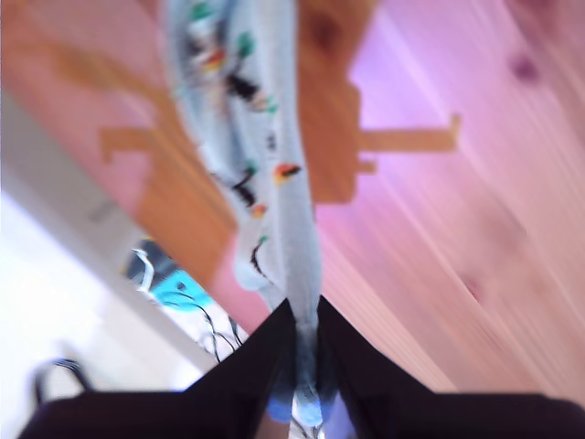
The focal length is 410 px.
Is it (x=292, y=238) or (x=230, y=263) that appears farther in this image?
(x=230, y=263)

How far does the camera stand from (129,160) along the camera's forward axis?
0.767ft

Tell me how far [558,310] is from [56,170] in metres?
0.314

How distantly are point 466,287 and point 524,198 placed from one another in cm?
6.3

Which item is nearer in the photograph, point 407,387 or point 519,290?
point 407,387

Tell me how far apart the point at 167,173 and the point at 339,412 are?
183mm

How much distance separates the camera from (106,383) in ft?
0.906

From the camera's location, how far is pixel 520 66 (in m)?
0.209

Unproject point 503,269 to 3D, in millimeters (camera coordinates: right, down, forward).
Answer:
(124, 29, 252)

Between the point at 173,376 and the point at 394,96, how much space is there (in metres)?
0.223

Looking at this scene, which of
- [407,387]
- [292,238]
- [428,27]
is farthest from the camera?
[428,27]

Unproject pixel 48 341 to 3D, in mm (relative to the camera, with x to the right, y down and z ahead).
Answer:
(-158, 76, 263)

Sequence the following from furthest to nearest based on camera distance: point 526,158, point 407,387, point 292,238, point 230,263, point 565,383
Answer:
point 565,383 > point 230,263 > point 526,158 > point 292,238 > point 407,387

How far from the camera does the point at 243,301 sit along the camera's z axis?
26.6 cm

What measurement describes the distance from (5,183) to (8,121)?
0.036m

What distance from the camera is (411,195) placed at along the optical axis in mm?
236

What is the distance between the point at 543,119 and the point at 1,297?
0.325 m

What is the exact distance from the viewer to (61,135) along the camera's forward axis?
23.0cm

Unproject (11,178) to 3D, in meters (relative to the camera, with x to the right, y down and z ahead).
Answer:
(-0.164, -0.025, 0.237)

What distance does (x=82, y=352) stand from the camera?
0.876ft

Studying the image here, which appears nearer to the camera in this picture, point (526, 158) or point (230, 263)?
point (526, 158)

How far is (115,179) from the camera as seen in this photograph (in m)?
0.238

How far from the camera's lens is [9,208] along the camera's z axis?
233mm
